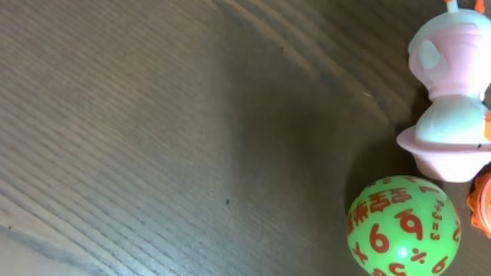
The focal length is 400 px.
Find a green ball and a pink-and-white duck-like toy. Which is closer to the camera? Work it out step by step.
Green ball: at (402, 221), depth ~ 21.1 cm
Pink-and-white duck-like toy: at (457, 48), depth ~ 23.4 cm
Comparison: 21.1 < 23.4
Closer: green ball
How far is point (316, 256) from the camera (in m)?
0.269
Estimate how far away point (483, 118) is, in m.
0.233
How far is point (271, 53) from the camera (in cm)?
26.6
